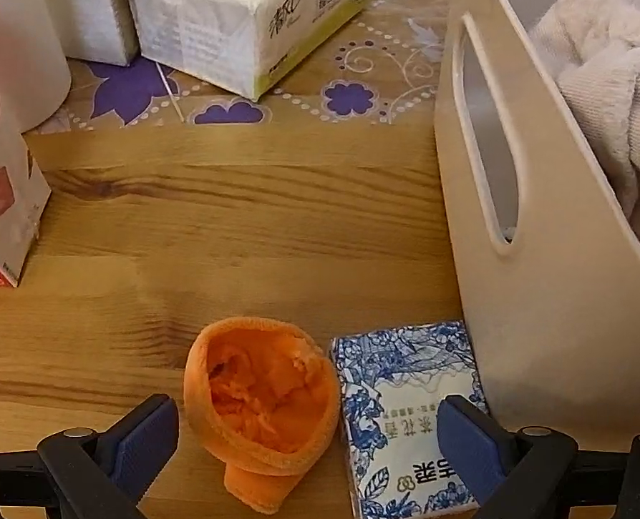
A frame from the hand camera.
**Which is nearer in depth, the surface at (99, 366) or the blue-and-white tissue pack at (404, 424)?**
The closer one is the blue-and-white tissue pack at (404, 424).

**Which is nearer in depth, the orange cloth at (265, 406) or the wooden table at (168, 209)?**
The closer one is the orange cloth.

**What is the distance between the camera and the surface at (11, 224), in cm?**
Estimated at 19.2 cm.

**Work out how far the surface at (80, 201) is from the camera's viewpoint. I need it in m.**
Close to 0.223 m.

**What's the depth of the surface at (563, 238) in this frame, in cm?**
Roughly 9.9 cm.

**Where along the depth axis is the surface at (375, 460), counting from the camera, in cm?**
I'd estimate 15.4 cm.

